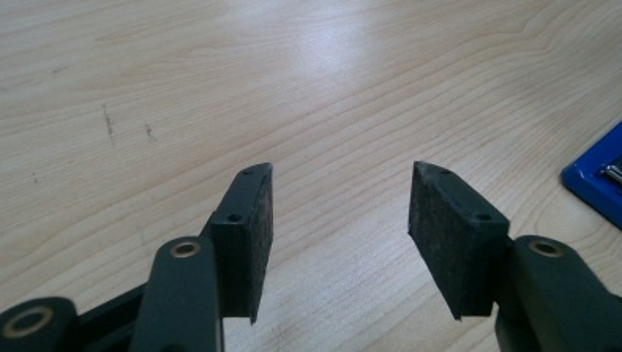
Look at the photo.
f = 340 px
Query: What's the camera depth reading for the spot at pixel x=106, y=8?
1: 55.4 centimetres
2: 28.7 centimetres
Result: 2
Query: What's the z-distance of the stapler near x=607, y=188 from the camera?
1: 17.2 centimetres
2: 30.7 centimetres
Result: 1
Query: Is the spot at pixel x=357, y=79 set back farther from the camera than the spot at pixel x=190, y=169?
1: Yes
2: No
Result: 1
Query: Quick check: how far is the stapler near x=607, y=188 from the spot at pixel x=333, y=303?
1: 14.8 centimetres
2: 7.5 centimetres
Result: 1
